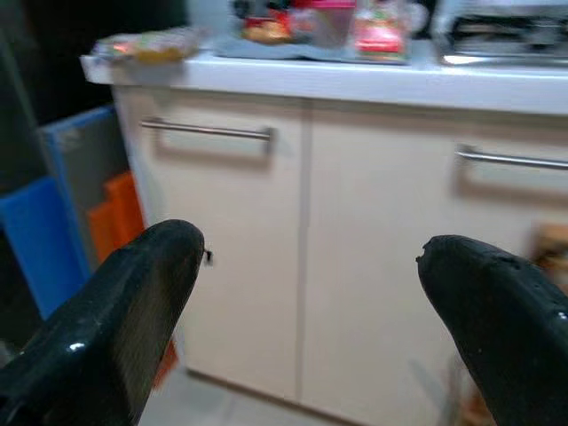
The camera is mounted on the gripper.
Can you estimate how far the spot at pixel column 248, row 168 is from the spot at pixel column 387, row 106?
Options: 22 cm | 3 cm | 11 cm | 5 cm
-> 22 cm
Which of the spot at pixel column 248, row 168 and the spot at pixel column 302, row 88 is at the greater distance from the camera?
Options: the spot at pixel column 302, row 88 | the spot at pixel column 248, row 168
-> the spot at pixel column 248, row 168
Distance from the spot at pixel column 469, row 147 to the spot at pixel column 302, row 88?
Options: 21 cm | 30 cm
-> 21 cm
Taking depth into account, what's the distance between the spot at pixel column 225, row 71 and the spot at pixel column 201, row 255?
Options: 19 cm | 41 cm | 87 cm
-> 41 cm
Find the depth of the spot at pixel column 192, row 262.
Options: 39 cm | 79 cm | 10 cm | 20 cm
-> 10 cm
